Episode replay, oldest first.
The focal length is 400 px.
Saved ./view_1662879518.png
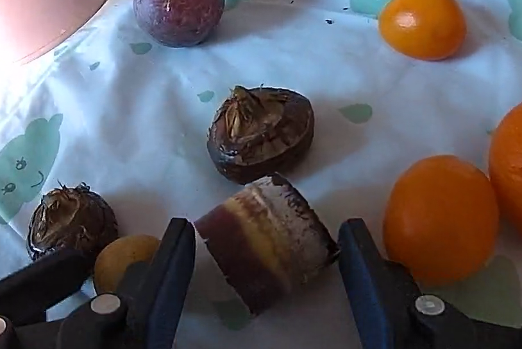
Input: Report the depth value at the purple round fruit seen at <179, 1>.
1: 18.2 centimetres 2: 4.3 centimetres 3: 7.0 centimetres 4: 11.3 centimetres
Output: 1: 18.2 centimetres
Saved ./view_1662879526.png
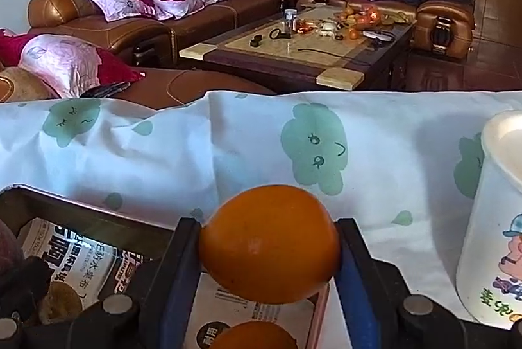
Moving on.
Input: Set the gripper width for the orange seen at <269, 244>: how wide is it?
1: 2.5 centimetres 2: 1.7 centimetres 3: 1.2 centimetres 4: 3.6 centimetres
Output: 4: 3.6 centimetres
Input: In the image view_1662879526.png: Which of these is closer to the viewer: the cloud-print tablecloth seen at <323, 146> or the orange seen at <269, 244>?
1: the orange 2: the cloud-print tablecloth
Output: 1: the orange
